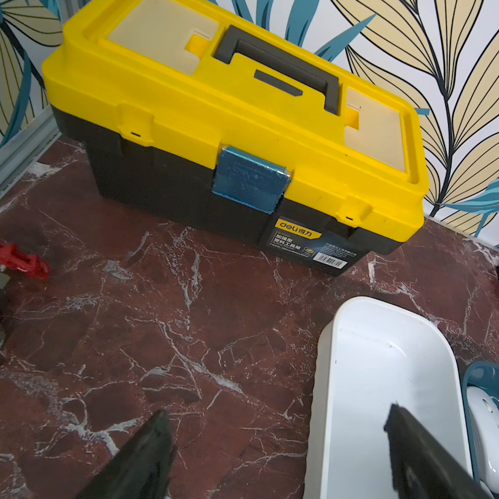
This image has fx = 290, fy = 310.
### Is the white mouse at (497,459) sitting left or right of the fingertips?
Right.

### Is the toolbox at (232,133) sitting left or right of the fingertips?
Left.

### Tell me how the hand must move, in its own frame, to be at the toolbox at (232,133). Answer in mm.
39 mm left, 61 mm up and 202 mm forward.

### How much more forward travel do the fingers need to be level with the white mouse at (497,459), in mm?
Around 148 mm.

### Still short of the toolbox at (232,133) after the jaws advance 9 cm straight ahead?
Yes.

